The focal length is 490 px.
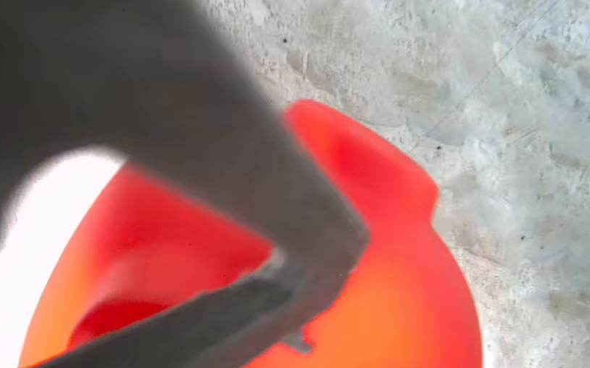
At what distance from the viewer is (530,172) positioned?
20.5 centimetres

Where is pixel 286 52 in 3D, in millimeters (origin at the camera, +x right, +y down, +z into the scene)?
(-5, -44, 184)

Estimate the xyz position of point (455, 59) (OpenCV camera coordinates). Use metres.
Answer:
(0.055, -0.041, 0.197)

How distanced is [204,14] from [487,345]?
0.159 metres

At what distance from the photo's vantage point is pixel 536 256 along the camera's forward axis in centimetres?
20.7

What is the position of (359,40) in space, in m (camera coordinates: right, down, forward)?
(0.021, -0.048, 0.190)

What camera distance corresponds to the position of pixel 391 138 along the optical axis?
7.57 inches

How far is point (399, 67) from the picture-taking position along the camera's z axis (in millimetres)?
193

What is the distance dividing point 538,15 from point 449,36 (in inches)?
1.30

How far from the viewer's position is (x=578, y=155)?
0.209 metres

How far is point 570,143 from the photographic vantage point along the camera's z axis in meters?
0.208

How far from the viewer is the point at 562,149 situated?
20.7 centimetres

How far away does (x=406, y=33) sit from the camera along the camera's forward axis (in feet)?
0.635

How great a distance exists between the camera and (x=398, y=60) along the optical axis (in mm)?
193
